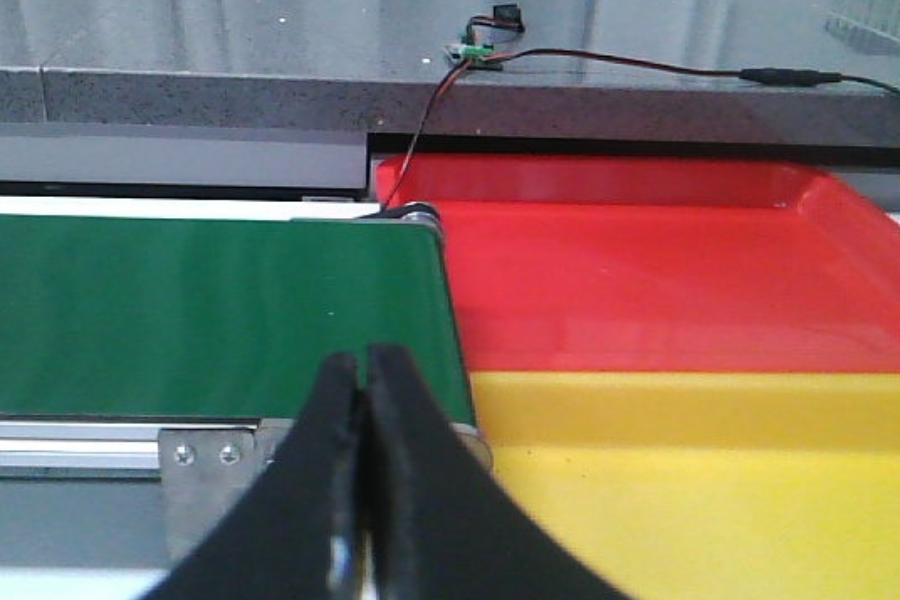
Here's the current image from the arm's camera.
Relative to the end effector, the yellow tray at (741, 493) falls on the right.
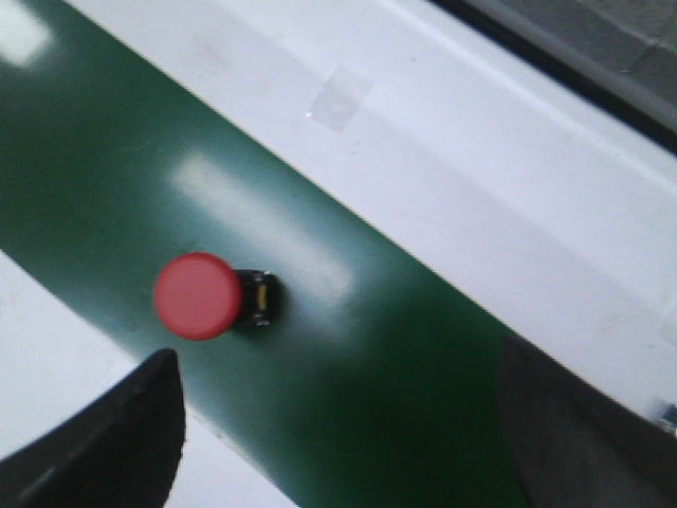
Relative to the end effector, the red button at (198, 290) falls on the left.
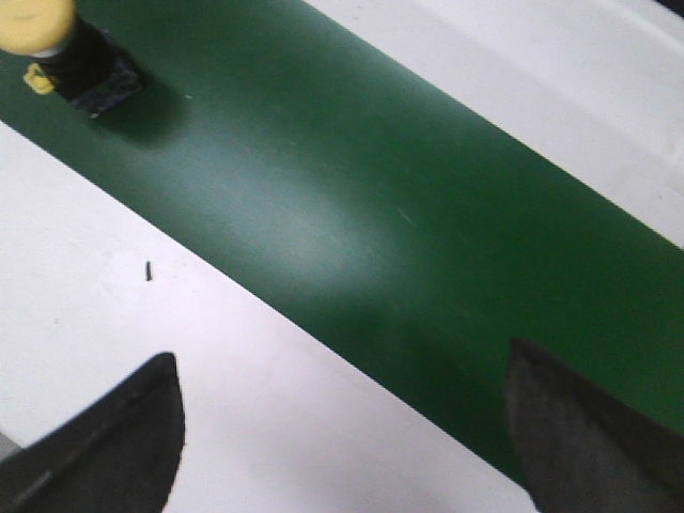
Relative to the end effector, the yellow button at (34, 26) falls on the left.
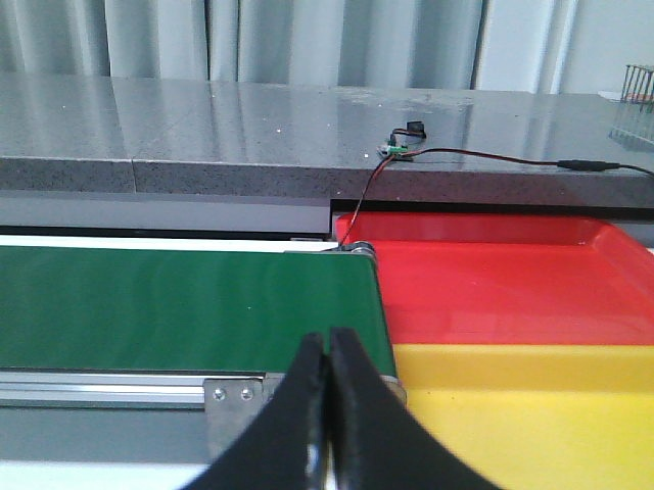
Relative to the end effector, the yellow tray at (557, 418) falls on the right.
